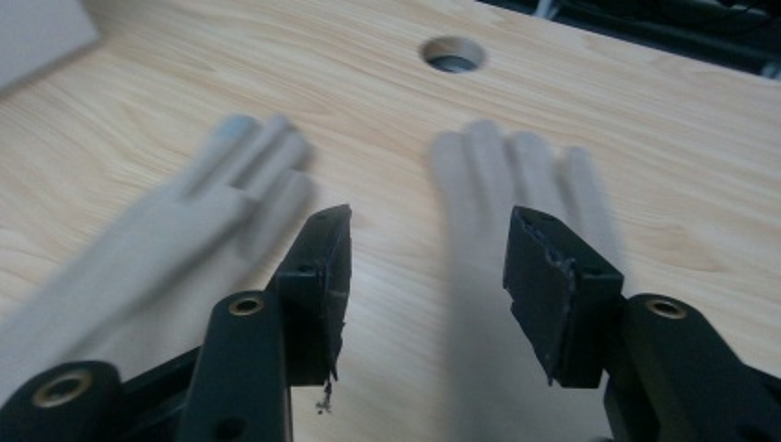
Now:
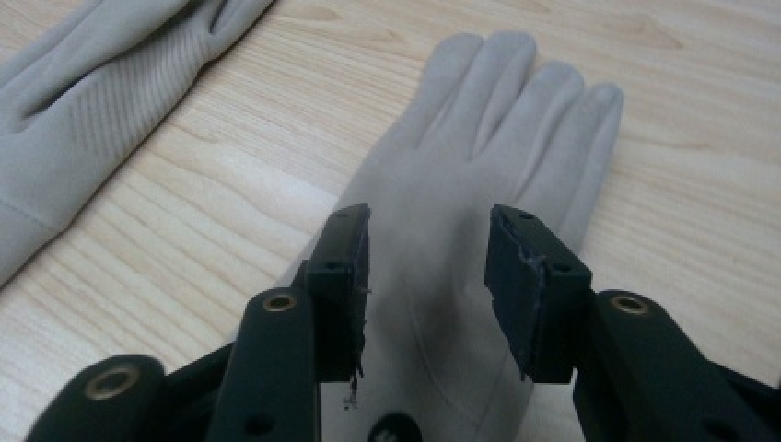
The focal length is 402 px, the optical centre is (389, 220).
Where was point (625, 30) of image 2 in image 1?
[662, 246]
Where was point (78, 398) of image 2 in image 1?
on the gripper
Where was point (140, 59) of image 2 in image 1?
[171, 294]
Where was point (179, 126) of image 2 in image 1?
hidden
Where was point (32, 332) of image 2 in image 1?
out of view
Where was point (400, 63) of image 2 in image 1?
[435, 287]
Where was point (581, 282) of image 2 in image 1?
on the gripper
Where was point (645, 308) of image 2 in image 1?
on the gripper
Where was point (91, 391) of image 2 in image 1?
on the gripper
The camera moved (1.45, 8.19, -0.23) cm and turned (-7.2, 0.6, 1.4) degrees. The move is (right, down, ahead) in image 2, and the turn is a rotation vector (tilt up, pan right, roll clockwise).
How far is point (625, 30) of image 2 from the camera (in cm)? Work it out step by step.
Match in image 1: (662, 246)
Lens distortion: small
Corrected for the turn = (662, 246) rotated by (7.2, -0.6, -1.4) degrees = (656, 189)
Disparity in y = 189 - 30 = 159 px
Pixels from centre = 189 - 220 = -31 px
Depth = (focal length * move down - pixels from centre * move ahead) / disparity = (402 * 8.19 - (-31) * (-0.23)) / 159 = (3292.38 - 7.13) / 159 = 3285.25 / 159 = 20.7 cm
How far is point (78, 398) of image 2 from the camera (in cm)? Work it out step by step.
Match in image 1: it moves with the camera, so can't triangulate
Estimated depth ~ 5.1 cm
